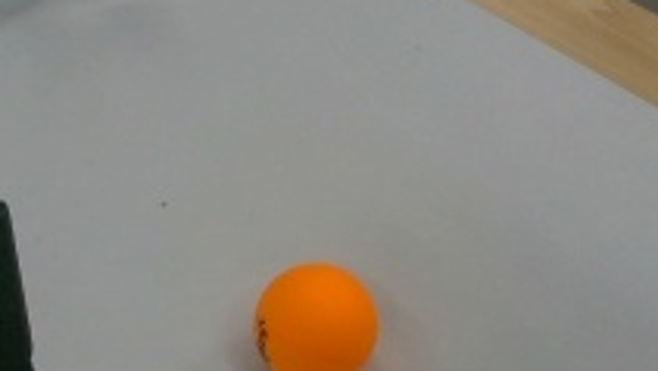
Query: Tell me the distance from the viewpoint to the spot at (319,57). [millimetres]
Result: Somewhere near 336mm.
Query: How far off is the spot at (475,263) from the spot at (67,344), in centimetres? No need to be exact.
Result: Around 15cm, point to point.
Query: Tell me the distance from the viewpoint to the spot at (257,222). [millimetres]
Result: I'd say 267mm.
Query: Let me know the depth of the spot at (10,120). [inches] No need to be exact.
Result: It's about 12in away.
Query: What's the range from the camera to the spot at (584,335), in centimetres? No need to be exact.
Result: The camera is 24cm from the spot at (584,335).
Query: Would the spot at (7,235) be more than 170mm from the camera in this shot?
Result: No.
